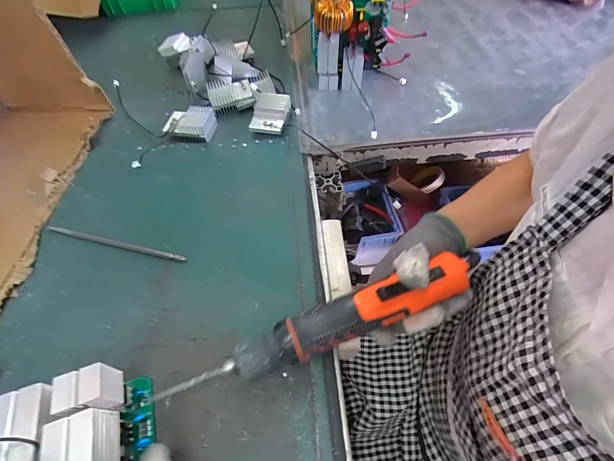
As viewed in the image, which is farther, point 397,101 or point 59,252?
point 397,101

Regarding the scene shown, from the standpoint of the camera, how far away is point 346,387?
1.492 ft

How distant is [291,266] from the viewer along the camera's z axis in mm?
348

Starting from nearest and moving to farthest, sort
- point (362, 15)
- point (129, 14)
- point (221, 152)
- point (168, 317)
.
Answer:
point (168, 317) → point (221, 152) → point (362, 15) → point (129, 14)

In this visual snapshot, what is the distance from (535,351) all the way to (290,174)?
0.320m

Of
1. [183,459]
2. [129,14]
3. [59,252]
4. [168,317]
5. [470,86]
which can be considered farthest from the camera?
[129,14]

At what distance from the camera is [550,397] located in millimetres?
199

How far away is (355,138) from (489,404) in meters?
0.358

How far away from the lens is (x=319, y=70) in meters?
0.546

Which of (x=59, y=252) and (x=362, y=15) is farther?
(x=362, y=15)

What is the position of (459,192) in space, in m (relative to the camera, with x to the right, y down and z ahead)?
(0.409, -0.103, 0.839)

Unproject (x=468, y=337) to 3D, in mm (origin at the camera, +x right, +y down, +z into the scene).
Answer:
(159, 105, 306)

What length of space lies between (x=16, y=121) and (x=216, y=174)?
0.361 m

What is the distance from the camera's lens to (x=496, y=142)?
1.564 feet

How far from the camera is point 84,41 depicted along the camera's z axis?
1.900 feet

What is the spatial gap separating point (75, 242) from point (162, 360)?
0.629ft

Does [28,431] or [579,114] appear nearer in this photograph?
[28,431]

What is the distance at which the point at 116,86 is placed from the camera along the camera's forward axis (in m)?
0.537

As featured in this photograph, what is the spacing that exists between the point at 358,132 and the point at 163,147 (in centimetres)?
28.9

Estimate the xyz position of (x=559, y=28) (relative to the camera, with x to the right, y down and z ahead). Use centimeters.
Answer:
(55.6, -44.5, 68.9)

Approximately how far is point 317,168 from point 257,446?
0.353m

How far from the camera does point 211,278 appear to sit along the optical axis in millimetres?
344

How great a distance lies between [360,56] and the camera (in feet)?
1.674
